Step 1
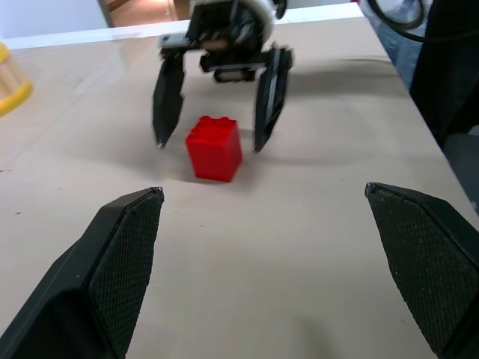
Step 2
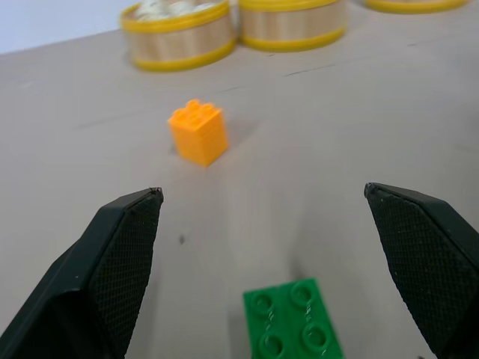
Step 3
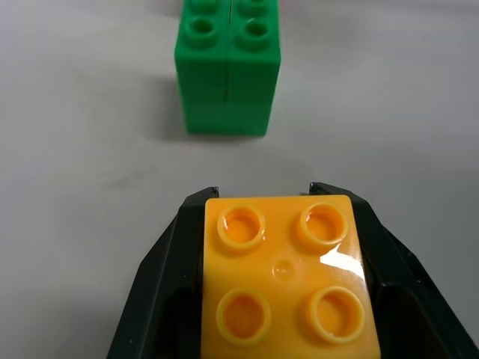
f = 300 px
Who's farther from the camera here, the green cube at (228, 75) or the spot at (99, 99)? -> spot at (99, 99)
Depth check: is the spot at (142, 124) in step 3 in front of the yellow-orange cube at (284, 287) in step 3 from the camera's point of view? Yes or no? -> No.
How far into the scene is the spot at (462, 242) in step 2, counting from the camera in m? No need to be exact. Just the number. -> 0.06
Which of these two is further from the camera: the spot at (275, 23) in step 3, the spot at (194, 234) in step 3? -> spot at (275, 23) in step 3
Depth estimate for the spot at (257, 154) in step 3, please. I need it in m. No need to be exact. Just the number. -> 0.12
